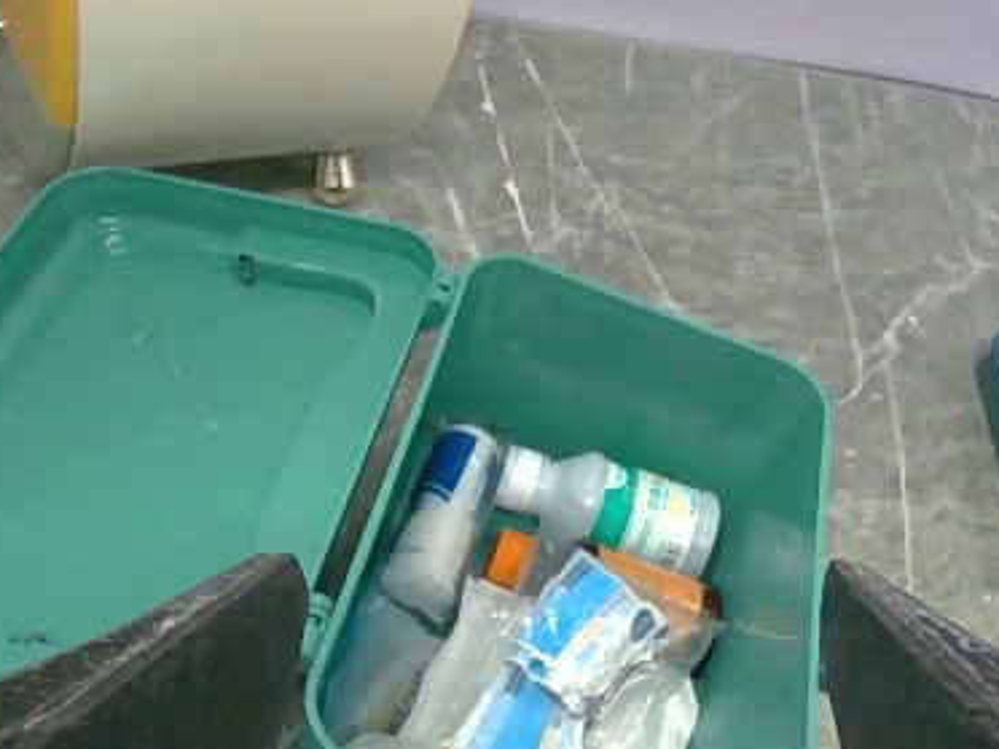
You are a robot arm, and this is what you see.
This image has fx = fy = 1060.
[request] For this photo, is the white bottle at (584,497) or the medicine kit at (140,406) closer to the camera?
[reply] medicine kit
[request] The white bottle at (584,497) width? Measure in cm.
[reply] 3.3
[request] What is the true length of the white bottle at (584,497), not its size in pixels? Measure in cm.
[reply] 9.8
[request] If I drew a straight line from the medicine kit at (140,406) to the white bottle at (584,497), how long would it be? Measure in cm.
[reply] 18.4
